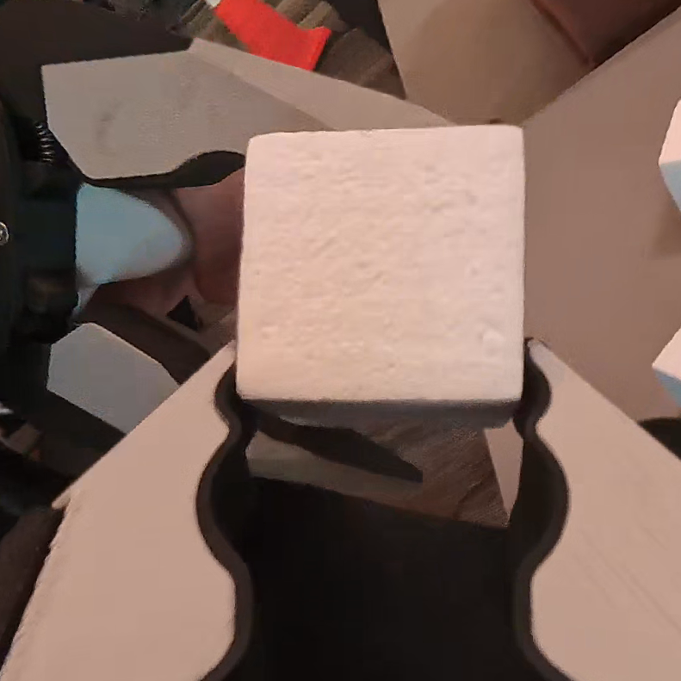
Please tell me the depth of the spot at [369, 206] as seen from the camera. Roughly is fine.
Approximately 12 cm.
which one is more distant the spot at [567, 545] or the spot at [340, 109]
I'd go with the spot at [340, 109].
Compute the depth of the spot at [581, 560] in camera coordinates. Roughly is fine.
Its depth is about 8 cm.
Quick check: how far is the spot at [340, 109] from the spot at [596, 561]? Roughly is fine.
I'd say 10 cm.
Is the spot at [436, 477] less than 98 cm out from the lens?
no
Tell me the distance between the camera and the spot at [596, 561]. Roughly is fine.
8 cm from the camera.
